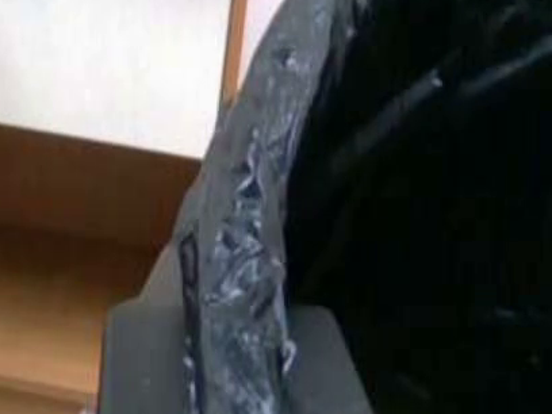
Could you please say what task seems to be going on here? The gripper seems to be holding or reaching for the rim of a bin lined with a black plastic bag.
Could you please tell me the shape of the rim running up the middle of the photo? The rim is curved, bending toward the right as it goes up.
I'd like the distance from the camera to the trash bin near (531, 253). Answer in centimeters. 22.7 cm.
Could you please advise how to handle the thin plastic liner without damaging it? Please hold it gently and avoid pulling hard, since thin plastic can tear.
